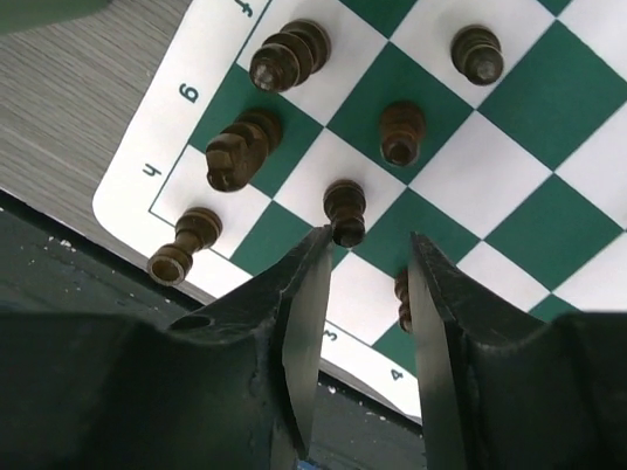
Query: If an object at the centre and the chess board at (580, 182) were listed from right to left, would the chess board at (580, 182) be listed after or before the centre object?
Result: before
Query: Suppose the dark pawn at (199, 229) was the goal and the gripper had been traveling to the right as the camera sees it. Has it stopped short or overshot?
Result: overshot
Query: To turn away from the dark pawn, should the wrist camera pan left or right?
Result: right
